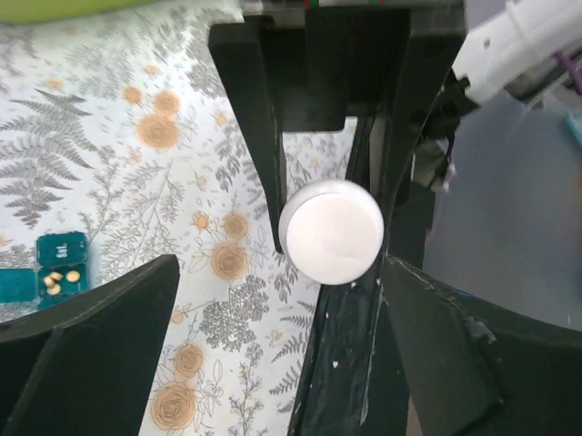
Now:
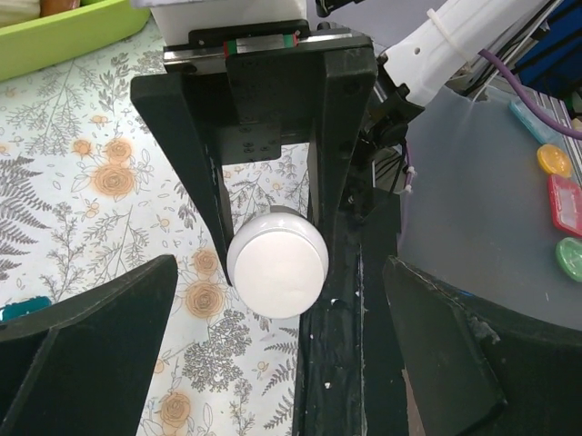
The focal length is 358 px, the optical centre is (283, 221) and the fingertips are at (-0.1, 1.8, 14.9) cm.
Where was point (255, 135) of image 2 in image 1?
[320, 102]
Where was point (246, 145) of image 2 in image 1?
[310, 112]
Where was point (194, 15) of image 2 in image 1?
out of view
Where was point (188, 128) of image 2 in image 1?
[258, 81]
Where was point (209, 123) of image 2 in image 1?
[278, 82]
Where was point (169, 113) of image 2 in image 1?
[243, 62]
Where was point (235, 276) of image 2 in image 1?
[287, 235]
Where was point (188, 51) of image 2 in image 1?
[268, 3]
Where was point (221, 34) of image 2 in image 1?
out of view
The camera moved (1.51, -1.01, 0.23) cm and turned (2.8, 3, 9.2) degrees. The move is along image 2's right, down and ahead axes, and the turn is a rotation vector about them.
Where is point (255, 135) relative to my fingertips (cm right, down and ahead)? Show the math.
Same point in image 1: (320, 102)
Lens distortion: small
With the camera's turn undone = (320, 102) rotated by (-2.8, -3, -9.2) degrees = (283, 119)
Parallax in x = 283 − 255 = 28 px
Pixels from centre = 283 − 283 = 0 px
Depth = (focal length × move right − pixels from centre × move ahead) / parallax = (358 × 1.51 − 0 × 0.23) / 28 = (540.58 − 0) / 28 = 540.58 / 28 = 19.3 cm
Right of the camera = (x − centre x) × depth / focal length = (255 − 283) × 19.3 / 358 = -1.5 cm
Down from the camera = (y − centre y) × depth / focal length = (135 − 221) × 19.3 / 358 = -4.6 cm
From the fingertips = (right, down, depth) − fingertips = (-1.5, -4.6, 19.3) − (-0.1, 1.8, 14.9) = (-1.4, -6.4, 4.4) cm
Between the fingers? no
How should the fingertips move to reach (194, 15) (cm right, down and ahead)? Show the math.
Same point in image 1: out of view, so can't triangulate
Depth ≈ 13.8 cm
Right of the camera = (x − centre x) × depth / focal length = (194 − 283) × 13.8 / 358 = -3.4 cm
Down from the camera = (y − centre y) × depth / focal length = (15 − 221) × 13.8 / 358 = -7.9 cm
From the fingertips = (right, down, depth) − fingertips = (-3.4, -7.9, 13.8) − (-0.1, 1.8, 14.9) = (-3.3, -9.7, -1.1) cm
Between the fingers? no
